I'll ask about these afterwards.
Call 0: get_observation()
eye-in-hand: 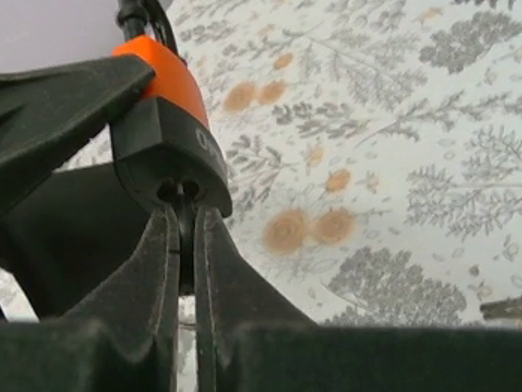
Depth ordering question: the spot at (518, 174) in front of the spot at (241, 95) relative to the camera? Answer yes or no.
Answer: yes
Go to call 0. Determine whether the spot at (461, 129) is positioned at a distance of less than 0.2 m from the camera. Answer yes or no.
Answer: no
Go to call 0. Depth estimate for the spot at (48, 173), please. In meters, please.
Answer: The distance between the camera and the spot at (48, 173) comes out to 0.142 m.
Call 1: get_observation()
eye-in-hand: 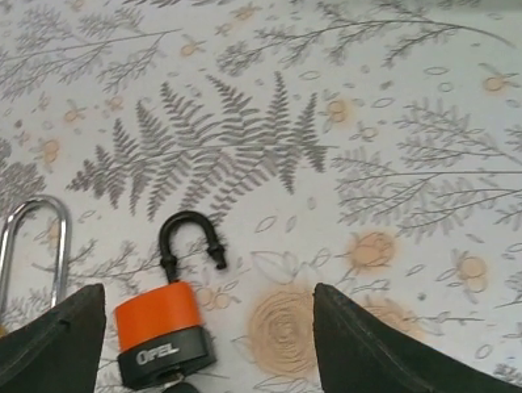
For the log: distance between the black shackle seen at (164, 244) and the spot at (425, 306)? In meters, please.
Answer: Taking depth into account, the black shackle seen at (164, 244) and the spot at (425, 306) are 0.133 m apart.
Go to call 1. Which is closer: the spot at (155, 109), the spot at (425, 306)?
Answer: Looking at the spot at (155, 109) and the spot at (425, 306), what sits nearer the lens is the spot at (425, 306).
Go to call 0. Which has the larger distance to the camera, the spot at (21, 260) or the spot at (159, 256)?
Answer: Seen from the camera, of the spot at (21, 260) and the spot at (159, 256) the further one is the spot at (21, 260).
